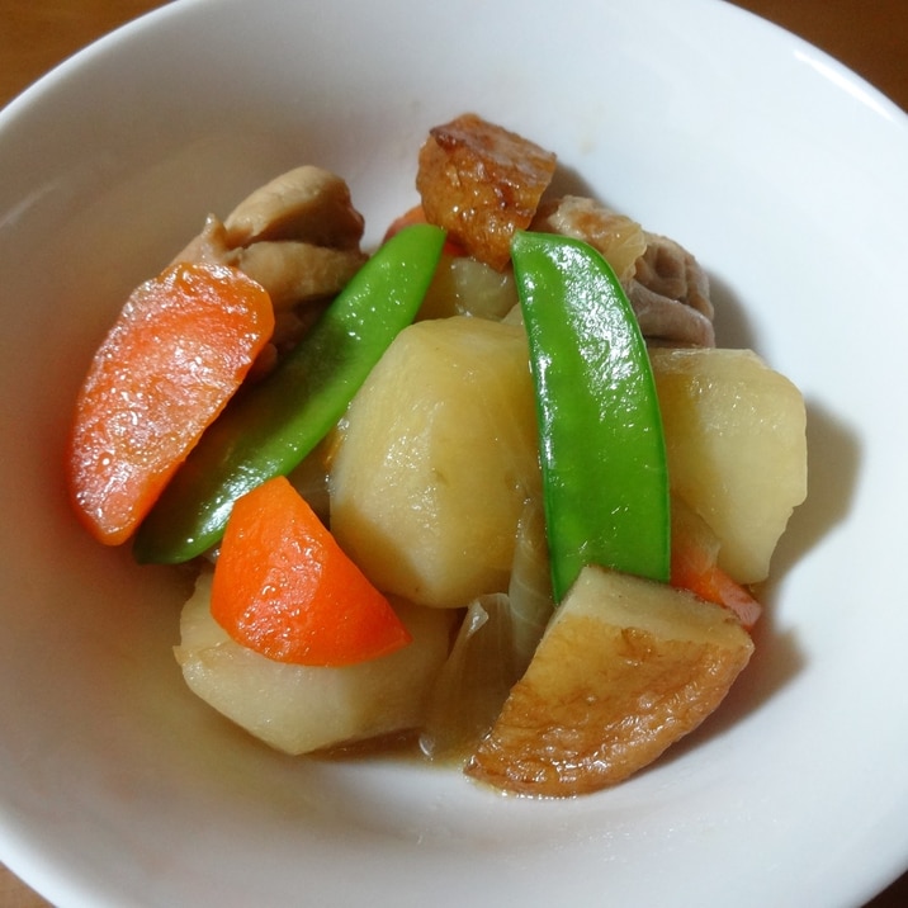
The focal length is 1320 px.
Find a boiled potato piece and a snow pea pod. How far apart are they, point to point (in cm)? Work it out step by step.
Boiled potato piece: pixel (439, 460), depth ≈ 19.9 cm
Snow pea pod: pixel (592, 415), depth ≈ 19.9 cm
Difference across the image ≈ 2.4 cm
Depth difference = 19.9 − 19.9 = 0.0 cm
Distance = √(difference across the image² + depth difference²) = √(2.4² + 0.0²) = 2.4 cm
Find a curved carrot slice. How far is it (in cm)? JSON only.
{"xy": [160, 389], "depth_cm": 20.6}
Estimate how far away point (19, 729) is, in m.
0.179
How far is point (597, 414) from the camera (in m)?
0.198
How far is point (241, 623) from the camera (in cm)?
19.4
